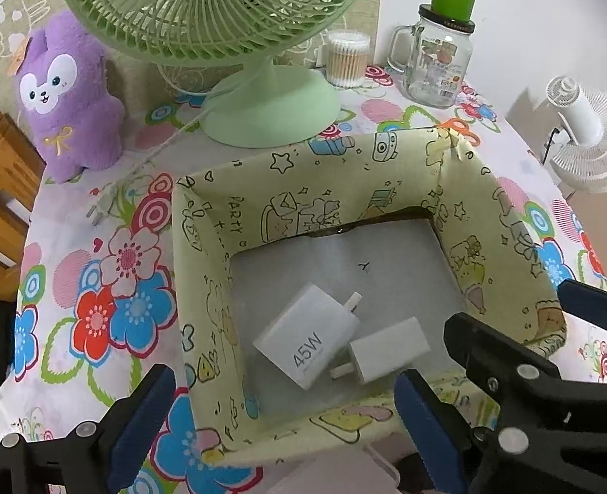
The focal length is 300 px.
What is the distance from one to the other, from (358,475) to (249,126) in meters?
0.336

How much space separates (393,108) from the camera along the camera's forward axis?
0.355 m

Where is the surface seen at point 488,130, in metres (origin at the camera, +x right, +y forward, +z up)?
(0.266, 0.349, 0.176)

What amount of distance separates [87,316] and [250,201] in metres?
0.191

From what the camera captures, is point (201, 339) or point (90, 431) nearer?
point (90, 431)

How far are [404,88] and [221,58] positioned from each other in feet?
0.921

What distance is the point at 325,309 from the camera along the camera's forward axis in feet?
0.607

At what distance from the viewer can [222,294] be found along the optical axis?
0.576 feet

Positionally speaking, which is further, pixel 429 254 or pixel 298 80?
pixel 298 80

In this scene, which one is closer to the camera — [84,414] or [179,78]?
[84,414]

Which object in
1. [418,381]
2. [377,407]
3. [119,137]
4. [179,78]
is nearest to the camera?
[418,381]

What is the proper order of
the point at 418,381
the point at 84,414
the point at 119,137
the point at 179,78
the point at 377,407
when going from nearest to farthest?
the point at 418,381, the point at 377,407, the point at 84,414, the point at 119,137, the point at 179,78

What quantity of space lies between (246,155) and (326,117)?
0.107m

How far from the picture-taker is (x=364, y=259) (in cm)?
23.6

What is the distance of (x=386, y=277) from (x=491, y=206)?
100 millimetres

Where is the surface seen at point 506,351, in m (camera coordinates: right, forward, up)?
(0.065, 0.074, -0.030)

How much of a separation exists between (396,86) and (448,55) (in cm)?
11.0

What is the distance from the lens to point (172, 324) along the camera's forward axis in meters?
0.217

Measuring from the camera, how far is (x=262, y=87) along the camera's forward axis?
309mm

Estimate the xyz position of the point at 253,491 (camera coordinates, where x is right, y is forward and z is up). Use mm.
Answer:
(-33, 156, -170)

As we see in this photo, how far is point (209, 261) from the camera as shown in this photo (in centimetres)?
16.6

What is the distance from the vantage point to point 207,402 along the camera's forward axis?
0.108 meters

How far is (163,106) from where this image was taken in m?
0.372
